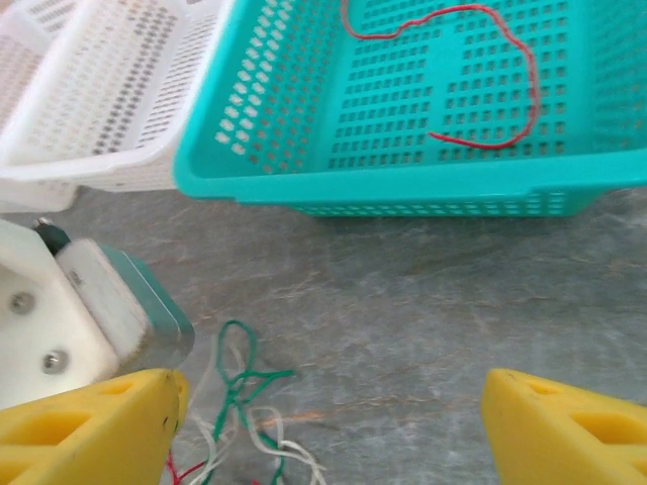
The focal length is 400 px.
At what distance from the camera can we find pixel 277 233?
324mm

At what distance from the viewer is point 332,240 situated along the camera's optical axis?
29.8cm

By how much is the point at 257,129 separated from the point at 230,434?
216 millimetres

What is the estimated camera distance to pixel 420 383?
23.1cm

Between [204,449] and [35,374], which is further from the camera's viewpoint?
[204,449]

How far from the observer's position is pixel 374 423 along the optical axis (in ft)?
0.77

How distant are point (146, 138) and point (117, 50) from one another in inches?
4.51

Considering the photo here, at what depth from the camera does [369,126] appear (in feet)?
1.06

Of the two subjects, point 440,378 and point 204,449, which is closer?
point 440,378

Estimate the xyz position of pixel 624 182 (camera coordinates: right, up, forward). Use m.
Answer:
(0.098, 0.019, 0.129)

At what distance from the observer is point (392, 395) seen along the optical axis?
235mm

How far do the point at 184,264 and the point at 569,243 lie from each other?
30.1cm

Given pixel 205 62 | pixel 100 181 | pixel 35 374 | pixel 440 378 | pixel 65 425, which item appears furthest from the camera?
pixel 100 181

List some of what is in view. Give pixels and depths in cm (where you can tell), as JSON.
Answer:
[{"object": "red cable", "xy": [533, 89]}, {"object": "teal basket", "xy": [404, 187], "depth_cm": 16.4}, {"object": "green cable", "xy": [243, 384]}]

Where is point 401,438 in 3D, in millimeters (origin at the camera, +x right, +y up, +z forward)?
(42, -114, 224)

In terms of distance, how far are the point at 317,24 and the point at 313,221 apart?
17.6 cm

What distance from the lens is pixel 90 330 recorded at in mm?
97

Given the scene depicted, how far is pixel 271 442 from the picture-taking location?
257 millimetres
